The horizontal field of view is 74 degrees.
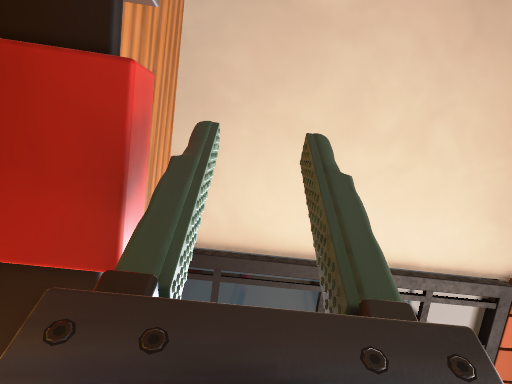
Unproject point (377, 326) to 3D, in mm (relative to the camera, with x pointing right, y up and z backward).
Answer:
(22, -25, -63)

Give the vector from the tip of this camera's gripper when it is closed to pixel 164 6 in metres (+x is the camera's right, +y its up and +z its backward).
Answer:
(-0.136, 0.248, -0.330)

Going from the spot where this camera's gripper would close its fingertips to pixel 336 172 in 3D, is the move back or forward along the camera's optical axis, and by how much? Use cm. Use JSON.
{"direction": "back", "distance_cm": 3.6}

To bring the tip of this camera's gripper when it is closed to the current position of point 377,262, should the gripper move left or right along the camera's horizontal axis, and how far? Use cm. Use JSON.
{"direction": "right", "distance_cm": 3.0}

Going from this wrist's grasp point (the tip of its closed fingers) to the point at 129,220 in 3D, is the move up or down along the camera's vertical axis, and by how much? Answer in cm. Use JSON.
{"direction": "down", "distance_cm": 3.4}

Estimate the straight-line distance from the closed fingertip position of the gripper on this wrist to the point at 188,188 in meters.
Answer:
0.07

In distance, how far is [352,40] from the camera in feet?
4.23

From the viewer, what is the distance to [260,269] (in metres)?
1.36

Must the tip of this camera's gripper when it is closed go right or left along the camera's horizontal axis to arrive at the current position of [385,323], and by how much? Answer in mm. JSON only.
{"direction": "right", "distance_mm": 22}

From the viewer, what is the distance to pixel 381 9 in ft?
4.18

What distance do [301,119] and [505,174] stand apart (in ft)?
2.96

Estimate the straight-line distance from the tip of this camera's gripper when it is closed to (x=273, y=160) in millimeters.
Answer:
1194

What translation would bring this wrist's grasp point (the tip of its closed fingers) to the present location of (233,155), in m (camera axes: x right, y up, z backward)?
(-0.091, 0.120, -1.174)

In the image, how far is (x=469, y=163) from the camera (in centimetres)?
140.8

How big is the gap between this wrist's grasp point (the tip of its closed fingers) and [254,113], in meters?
1.18

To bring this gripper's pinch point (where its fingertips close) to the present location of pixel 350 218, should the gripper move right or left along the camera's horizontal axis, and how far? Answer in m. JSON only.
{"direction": "right", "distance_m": 0.027}

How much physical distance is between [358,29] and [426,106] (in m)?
0.41

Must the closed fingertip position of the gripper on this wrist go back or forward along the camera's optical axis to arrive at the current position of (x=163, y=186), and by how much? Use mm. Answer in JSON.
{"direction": "back", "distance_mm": 56}

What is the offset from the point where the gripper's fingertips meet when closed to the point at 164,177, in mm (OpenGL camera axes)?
(-34, -19, 51)

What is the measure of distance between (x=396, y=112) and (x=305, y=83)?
15.13 inches
